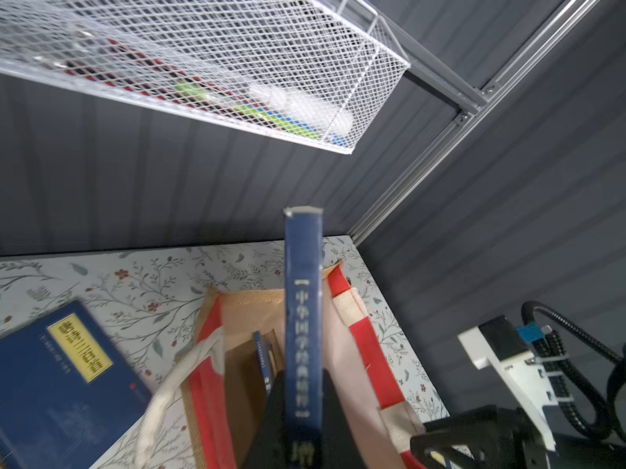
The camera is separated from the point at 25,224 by 353 millimetres.
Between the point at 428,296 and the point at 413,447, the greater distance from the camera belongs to the point at 428,296.
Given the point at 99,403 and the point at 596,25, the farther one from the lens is the point at 596,25.
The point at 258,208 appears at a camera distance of 556 millimetres.
